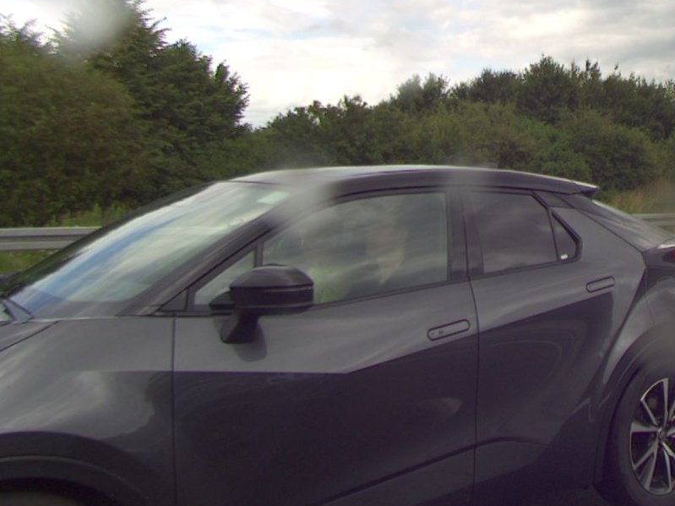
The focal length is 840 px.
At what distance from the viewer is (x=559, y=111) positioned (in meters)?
61.6

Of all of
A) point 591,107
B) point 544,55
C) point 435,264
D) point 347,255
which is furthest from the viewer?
point 544,55

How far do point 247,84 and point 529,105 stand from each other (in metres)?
33.5

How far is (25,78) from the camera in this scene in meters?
25.3

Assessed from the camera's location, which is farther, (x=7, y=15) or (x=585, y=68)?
(x=585, y=68)

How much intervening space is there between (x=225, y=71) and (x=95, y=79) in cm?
831

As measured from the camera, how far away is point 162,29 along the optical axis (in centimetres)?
3036

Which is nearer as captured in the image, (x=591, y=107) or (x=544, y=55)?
(x=591, y=107)

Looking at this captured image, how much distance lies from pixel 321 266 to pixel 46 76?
22.5 m

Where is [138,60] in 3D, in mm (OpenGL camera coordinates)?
(-6705, 6444, -30315)

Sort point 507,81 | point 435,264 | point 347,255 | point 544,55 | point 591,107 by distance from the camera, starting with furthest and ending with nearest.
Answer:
1. point 507,81
2. point 544,55
3. point 591,107
4. point 347,255
5. point 435,264

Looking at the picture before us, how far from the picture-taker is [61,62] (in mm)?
27269

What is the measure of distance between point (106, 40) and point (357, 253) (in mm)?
27783

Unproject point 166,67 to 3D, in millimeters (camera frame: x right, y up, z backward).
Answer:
(-5788, 6264, -30480)

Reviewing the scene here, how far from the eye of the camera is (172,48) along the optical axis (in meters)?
30.7

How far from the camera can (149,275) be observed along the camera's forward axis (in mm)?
3819

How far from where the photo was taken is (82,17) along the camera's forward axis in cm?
3006

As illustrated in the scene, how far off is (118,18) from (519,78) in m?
39.8

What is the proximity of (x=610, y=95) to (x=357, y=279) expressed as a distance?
63343 millimetres

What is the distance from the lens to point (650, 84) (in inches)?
2620

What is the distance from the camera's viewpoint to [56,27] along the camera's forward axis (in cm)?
3011

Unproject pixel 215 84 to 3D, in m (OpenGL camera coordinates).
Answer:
(-4.50, 6.20, -33.05)

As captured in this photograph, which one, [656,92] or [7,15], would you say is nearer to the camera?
[7,15]
